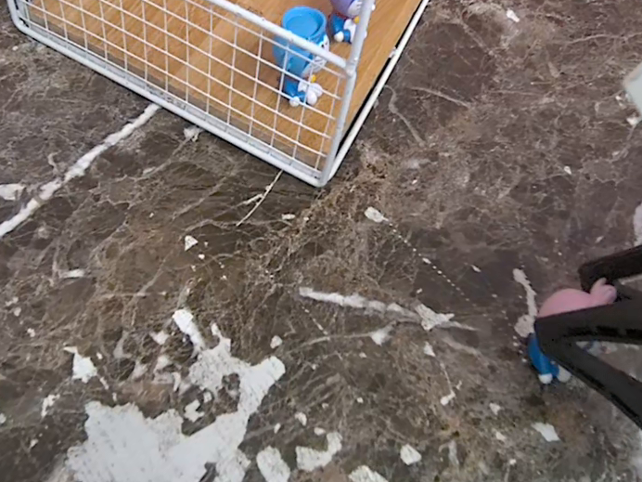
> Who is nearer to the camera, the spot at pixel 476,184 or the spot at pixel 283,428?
the spot at pixel 283,428
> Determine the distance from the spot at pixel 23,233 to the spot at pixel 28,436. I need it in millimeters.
88 mm
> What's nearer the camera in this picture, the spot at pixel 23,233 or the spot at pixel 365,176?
the spot at pixel 23,233
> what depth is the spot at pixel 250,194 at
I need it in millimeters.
318 mm
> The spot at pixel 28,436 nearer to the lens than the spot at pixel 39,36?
yes
